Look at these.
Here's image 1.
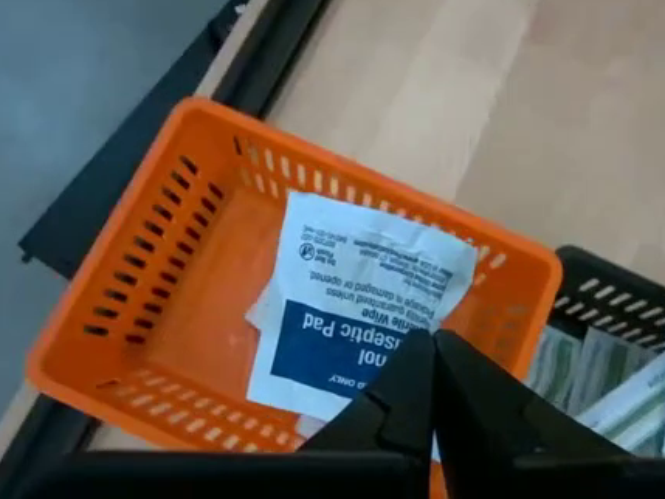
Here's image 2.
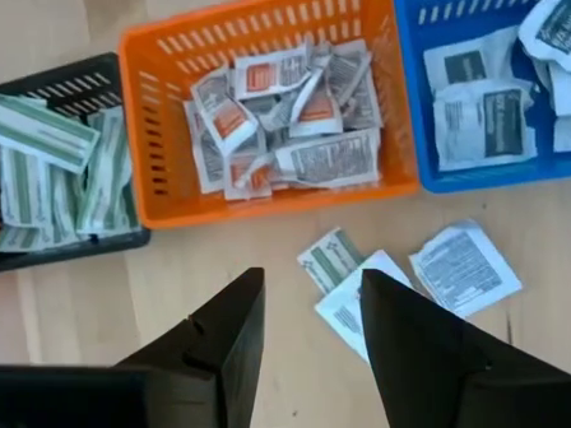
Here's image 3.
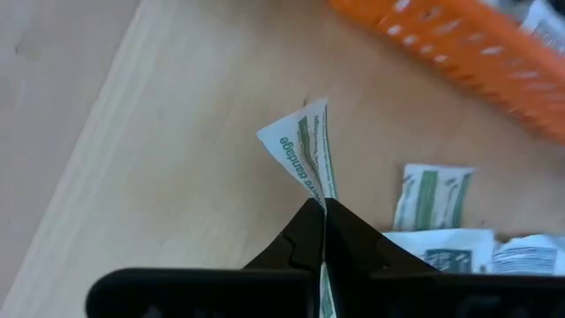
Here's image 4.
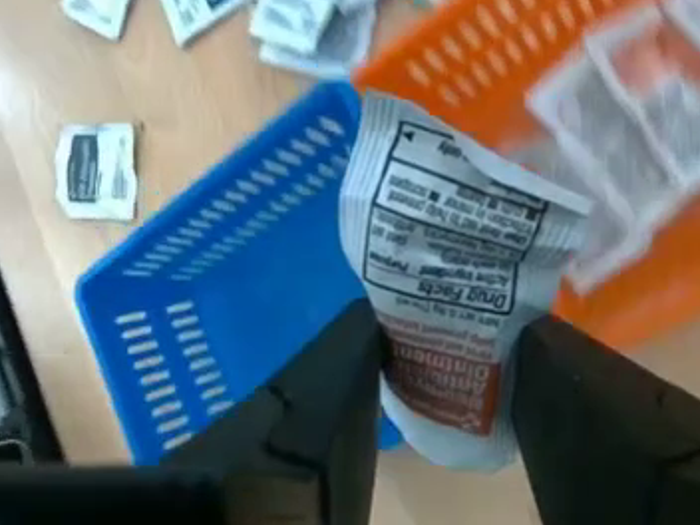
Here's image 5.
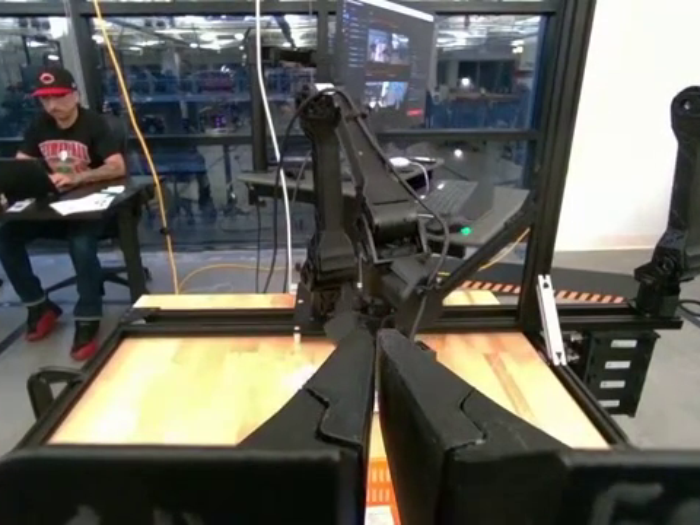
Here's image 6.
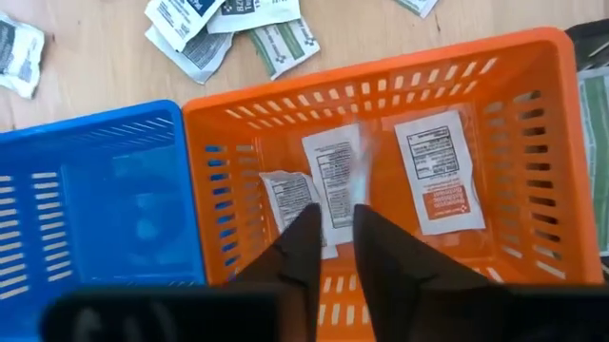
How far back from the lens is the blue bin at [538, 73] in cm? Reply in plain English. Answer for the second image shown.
It's roughly 22.6 centimetres from the lens.
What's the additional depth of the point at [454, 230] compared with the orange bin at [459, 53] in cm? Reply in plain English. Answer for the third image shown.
Roughly 3.3 centimetres farther from the camera.
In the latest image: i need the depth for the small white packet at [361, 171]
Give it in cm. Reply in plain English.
16.9 centimetres, roughly.
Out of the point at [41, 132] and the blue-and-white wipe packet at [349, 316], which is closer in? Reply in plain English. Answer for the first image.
The blue-and-white wipe packet at [349, 316] is nearer.
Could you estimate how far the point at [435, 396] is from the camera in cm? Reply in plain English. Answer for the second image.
About 6.6 centimetres.
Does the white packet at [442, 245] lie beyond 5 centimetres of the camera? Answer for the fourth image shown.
Yep
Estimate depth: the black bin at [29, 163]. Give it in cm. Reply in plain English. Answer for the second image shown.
It's roughly 26.2 centimetres from the lens.
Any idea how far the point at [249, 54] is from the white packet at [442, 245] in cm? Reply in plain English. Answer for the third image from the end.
Roughly 23.0 centimetres.
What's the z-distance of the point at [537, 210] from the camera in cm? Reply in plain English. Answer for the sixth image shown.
The depth is 12.6 centimetres.
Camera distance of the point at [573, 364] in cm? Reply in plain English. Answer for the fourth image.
8.1 centimetres.
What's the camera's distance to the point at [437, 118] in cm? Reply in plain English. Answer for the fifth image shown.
I'd estimate 355.9 centimetres.
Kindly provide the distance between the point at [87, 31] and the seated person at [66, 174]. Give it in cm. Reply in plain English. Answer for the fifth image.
I get 156.2 centimetres.
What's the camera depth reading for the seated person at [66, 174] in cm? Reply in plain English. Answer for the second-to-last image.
Its depth is about 199.2 centimetres.
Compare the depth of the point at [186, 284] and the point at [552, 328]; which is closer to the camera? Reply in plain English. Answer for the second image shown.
The point at [552, 328] sits closer.
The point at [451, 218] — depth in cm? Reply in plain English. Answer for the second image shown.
Looks like 24.5 centimetres.
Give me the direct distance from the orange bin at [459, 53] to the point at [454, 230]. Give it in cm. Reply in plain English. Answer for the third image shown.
Looks like 7.9 centimetres.
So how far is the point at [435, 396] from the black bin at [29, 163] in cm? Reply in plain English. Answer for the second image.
Around 28.0 centimetres.
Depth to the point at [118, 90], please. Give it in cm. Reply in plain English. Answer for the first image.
The point at [118, 90] sits about 109.1 centimetres away.
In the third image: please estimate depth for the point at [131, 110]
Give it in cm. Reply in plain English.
Estimated at 10.8 centimetres.
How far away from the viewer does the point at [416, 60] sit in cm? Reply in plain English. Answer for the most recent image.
About 11.4 centimetres.
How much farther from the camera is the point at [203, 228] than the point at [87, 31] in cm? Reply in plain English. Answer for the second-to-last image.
Roughly 63.0 centimetres.
